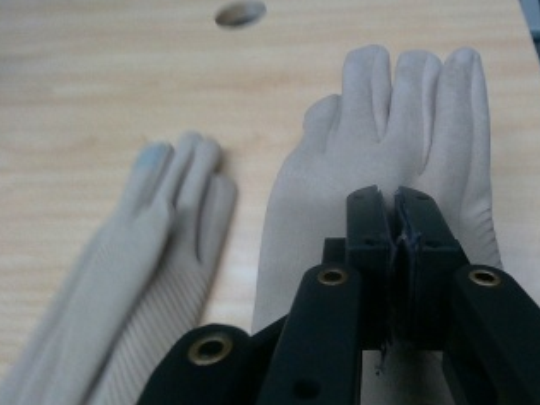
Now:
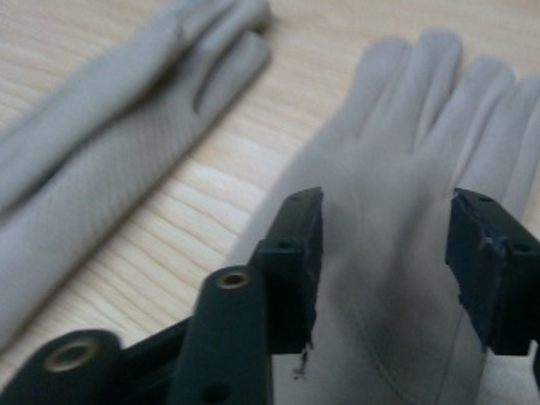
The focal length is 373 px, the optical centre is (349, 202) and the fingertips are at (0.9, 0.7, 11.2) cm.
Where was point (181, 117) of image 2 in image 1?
[191, 270]
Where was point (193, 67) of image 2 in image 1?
[184, 226]
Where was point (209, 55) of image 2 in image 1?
[192, 211]
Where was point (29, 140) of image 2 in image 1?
[65, 347]
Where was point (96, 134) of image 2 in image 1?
[130, 315]
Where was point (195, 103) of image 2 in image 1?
[197, 254]
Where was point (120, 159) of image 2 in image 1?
[158, 327]
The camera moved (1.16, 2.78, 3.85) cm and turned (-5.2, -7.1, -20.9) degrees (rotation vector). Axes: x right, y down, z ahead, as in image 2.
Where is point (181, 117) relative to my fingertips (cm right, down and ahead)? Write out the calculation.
In image 1: (191, 270)
Lens distortion: small
With the camera's turn undone = (191, 270) rotated by (5.2, 7.1, 20.9) degrees = (236, 185)
Shift in y = 185 - 117 = 68 px
Pixels from centre = 185 - 202 = -17 px
Depth = (focal length · move down - pixels from centre · move ahead) / shift = (373 · 2.78 - (-17) · 3.85) / 68 = (1036.94 - (-65.45)) / 68 = 1102.39 / 68 = 16.2 cm
Right of the camera = (x - centre x) · depth / focal length = (181 - 349) · 16.2 / 373 = -7.3 cm
Down from the camera = (y - centre y) · depth / focal length = (117 - 202) · 16.2 / 373 = -3.7 cm
From the fingertips = (right, down, depth) - fingertips = (-7.3, -3.7, 16.2) - (0.9, 0.7, 11.2) = (-8.2, -4.4, 5.0) cm
Between the fingers? no
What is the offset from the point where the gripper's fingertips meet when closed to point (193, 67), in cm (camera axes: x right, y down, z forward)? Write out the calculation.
In image 1: (184, 226)
Lens distortion: small
With the camera's turn undone = (184, 226) rotated by (5.2, 7.1, 20.9) degrees = (243, 143)
Shift in y = 143 - 67 = 76 px
Pixels from centre = 143 - 202 = -59 px
Depth = (focal length · move down - pixels from centre · move ahead) / shift = (373 · 2.78 - (-59) · 3.85) / 76 = (1036.94 - (-227.15)) / 76 = 1264.09 / 76 = 16.6 cm
Right of the camera = (x - centre x) · depth / focal length = (193 - 349) · 16.6 / 373 = -6.9 cm
Down from the camera = (y - centre y) · depth / focal length = (67 - 202) · 16.6 / 373 = -6.0 cm
From the fingertips = (right, down, depth) - fingertips = (-6.9, -6.0, 16.6) - (0.9, 0.7, 11.2) = (-7.8, -6.7, 5.4) cm
Between the fingers? no
